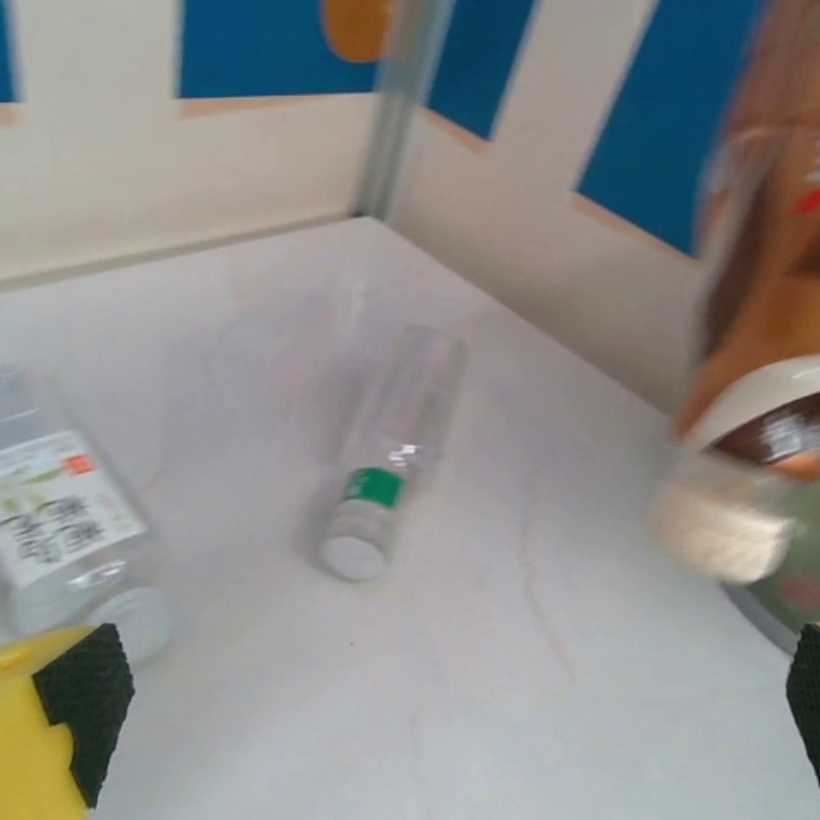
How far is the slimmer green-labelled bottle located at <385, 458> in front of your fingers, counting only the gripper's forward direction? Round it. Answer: about 12 in
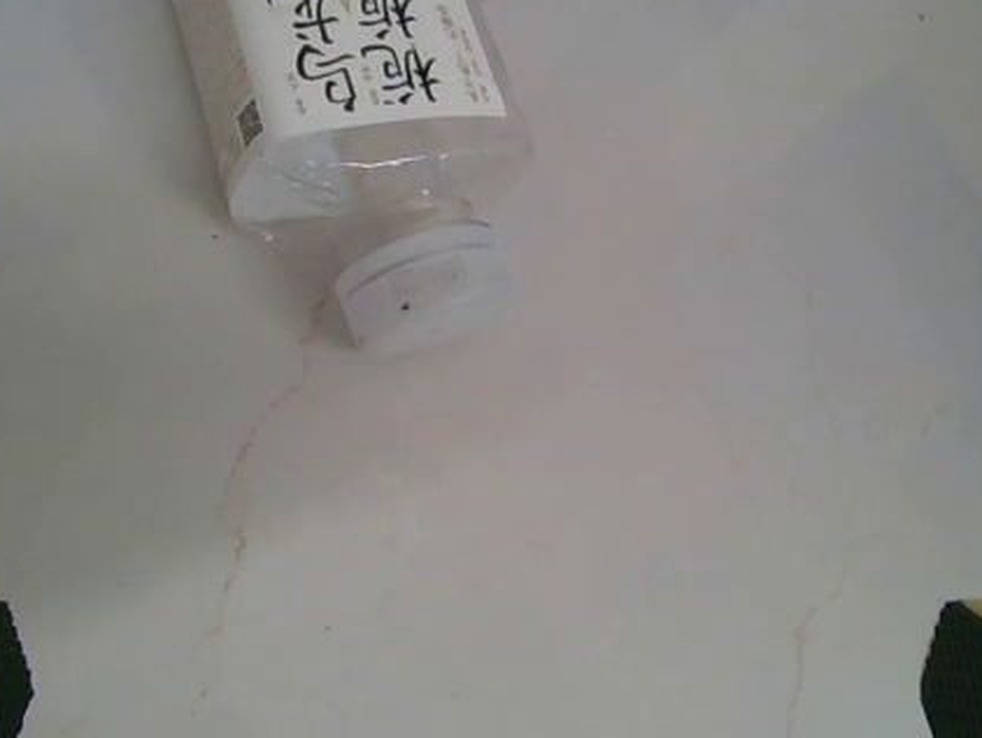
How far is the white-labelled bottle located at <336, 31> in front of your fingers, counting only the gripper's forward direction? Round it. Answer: about 6 in
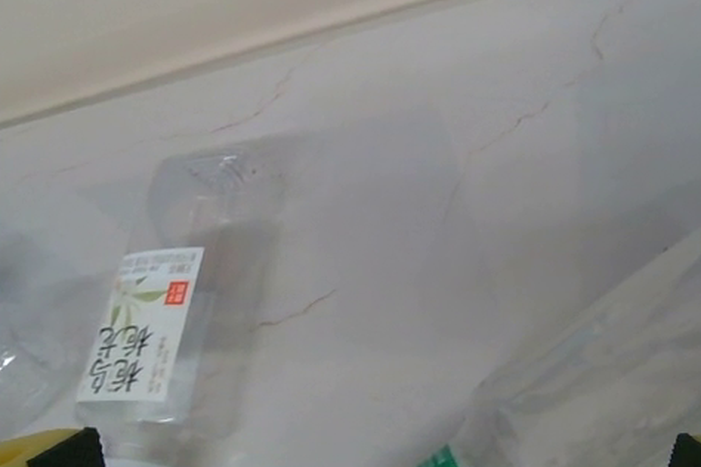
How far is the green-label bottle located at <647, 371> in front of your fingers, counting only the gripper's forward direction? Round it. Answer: about 4 in
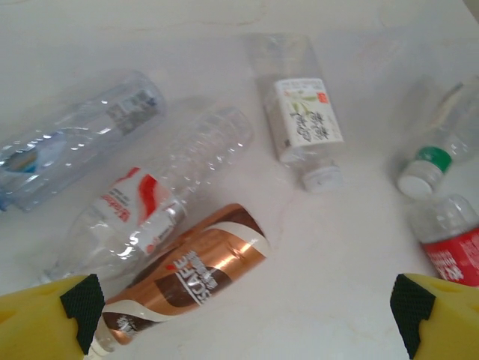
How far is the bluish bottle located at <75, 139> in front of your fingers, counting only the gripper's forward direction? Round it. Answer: about 7 in
